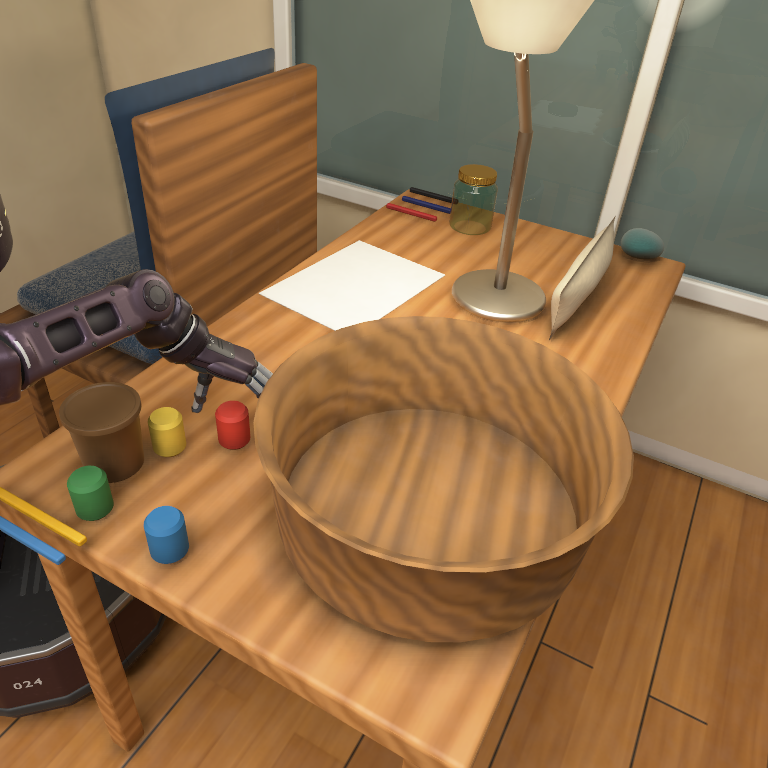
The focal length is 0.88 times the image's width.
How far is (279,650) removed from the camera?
0.70 metres

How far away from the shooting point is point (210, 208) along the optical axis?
1242mm

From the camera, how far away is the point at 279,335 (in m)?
1.16

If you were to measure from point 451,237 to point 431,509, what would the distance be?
0.81 m

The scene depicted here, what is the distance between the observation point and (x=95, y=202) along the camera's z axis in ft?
8.06

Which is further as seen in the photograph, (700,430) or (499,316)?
(700,430)

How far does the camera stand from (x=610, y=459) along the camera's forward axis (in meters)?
0.76

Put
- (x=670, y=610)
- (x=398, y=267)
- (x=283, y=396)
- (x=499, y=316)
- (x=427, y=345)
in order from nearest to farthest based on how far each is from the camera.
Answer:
(x=283, y=396), (x=427, y=345), (x=499, y=316), (x=398, y=267), (x=670, y=610)

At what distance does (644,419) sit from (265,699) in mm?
1278

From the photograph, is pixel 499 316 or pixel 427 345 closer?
pixel 427 345

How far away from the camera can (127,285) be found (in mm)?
746

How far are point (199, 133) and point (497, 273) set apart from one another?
57.7 cm

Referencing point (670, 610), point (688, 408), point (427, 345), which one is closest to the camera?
point (427, 345)

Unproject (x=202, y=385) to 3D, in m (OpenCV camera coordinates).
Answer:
(-0.237, 0.002, 0.890)

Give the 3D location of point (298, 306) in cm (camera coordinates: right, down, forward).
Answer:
(-15.4, -14.0, 122.8)

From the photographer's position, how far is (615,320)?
1262 millimetres

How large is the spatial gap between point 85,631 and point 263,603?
18.28 inches

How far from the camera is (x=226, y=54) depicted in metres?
2.02

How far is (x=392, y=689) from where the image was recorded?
2.226ft

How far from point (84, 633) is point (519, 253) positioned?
1082 millimetres

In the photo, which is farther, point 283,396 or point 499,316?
point 499,316

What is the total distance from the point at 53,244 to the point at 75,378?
53.0cm

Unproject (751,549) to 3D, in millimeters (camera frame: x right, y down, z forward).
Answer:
(962, 433, 1780)
